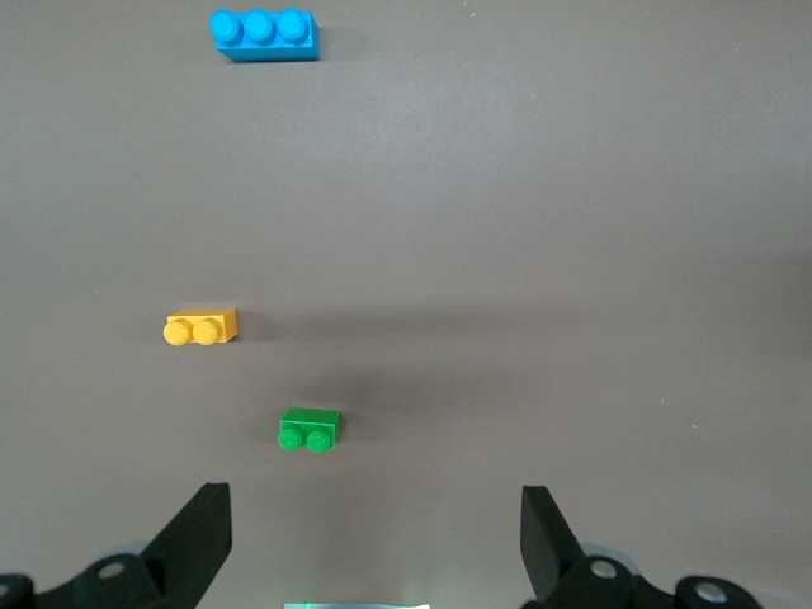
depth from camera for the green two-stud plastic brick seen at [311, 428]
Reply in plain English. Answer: The green two-stud plastic brick seen at [311, 428] lies at roughly 55.6 cm from the camera.
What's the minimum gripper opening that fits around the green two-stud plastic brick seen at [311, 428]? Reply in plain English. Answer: Edge to edge, the green two-stud plastic brick seen at [311, 428] spans 6.4 cm.
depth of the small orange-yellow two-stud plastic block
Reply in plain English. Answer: Looking through the camera, the small orange-yellow two-stud plastic block is about 52.1 cm away.
